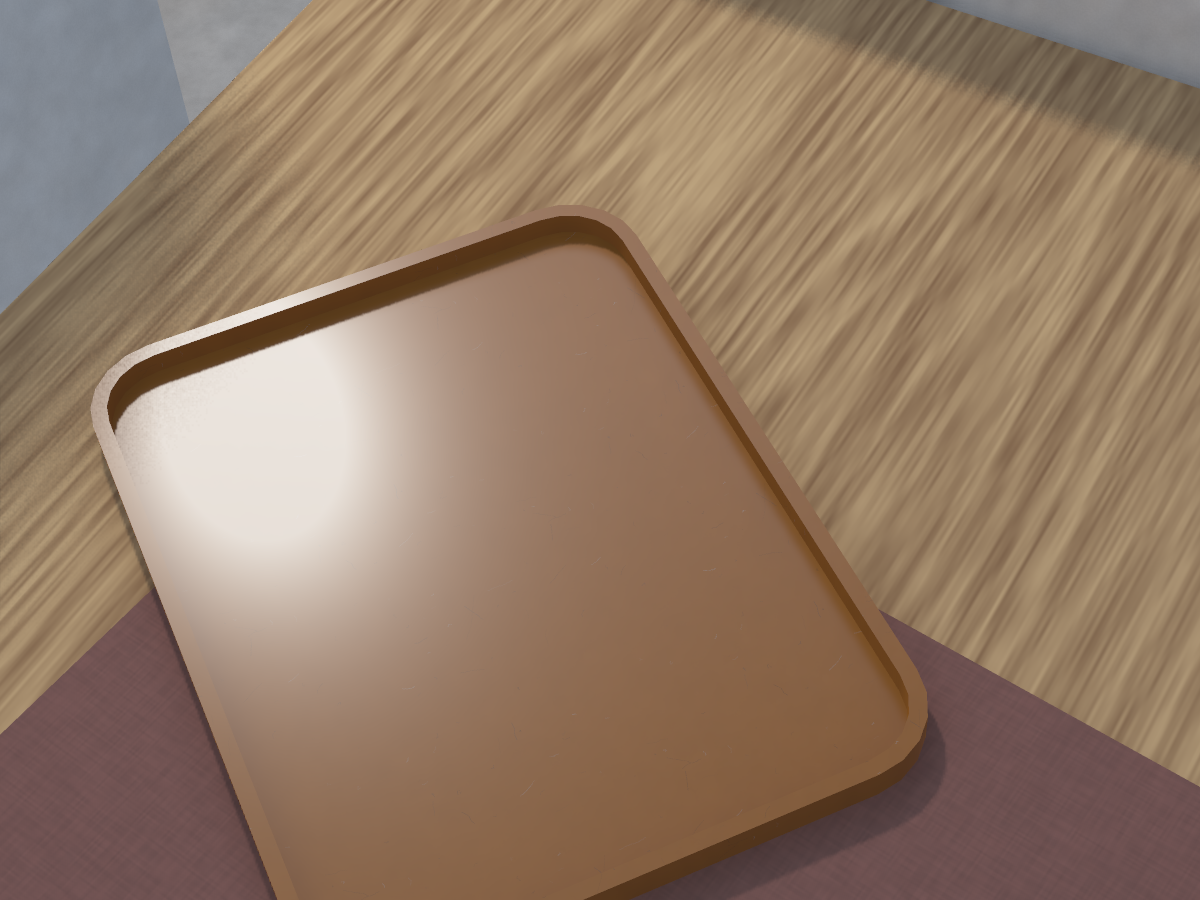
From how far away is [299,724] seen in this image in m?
0.71

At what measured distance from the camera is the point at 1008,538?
75.0cm

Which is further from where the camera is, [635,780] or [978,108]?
[978,108]

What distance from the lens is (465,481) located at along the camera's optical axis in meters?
0.77

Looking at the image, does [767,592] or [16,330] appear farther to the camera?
[16,330]

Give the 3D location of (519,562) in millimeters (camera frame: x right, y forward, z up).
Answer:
(-27, 749, -37)

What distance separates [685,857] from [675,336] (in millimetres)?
214

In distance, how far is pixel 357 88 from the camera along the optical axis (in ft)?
2.98

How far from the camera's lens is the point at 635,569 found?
74.5 cm

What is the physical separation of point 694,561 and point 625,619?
0.03m

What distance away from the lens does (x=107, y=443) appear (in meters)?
0.78

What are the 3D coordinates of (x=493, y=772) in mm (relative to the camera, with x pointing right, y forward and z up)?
(-33, 698, -100)

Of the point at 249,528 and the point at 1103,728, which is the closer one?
the point at 1103,728

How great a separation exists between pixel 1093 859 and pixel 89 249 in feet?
1.44

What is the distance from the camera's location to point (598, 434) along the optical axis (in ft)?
2.57

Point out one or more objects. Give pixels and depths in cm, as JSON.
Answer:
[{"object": "tray", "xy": [499, 578], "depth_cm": 74.5}]

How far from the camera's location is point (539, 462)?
776 mm

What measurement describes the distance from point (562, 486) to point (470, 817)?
131mm
